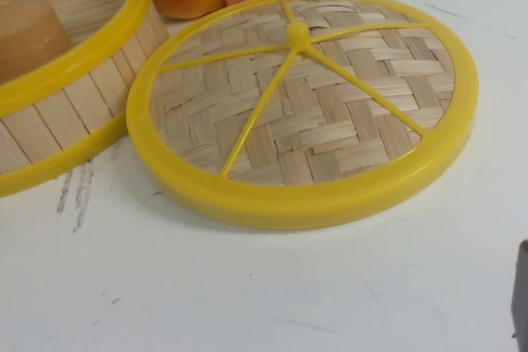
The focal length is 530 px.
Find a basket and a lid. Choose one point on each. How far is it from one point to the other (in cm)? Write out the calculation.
Basket: at (49, 108), depth ≈ 31.9 cm
Lid: at (304, 108), depth ≈ 29.8 cm
Offset across the image ≈ 15.5 cm
Depth offset = 31.9 − 29.8 = 2.1 cm
Total distance = √(offset across the image² + depth offset²) = √(15.5² + 2.1²) = 15.6 cm
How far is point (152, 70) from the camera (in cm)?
35.1
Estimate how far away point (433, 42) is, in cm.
34.5
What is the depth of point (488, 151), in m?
0.304
